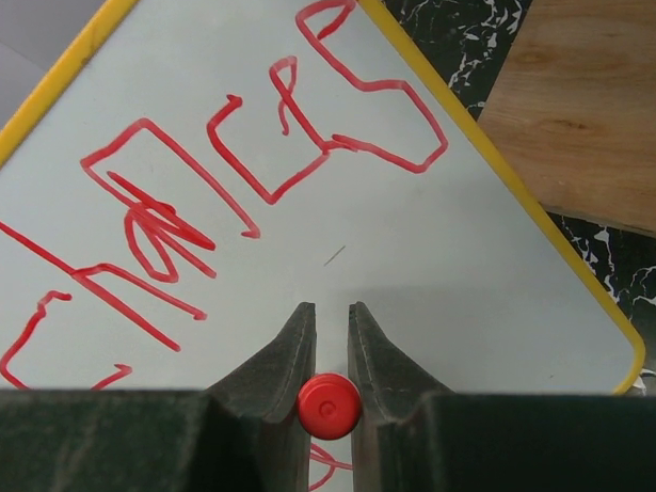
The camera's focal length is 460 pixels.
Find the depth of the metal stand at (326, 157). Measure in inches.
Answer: I can't find the metal stand in this picture.
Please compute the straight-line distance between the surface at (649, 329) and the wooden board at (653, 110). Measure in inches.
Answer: Roughly 5.3 inches in a straight line.
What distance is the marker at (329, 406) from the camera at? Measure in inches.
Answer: It's roughly 3.5 inches from the lens.
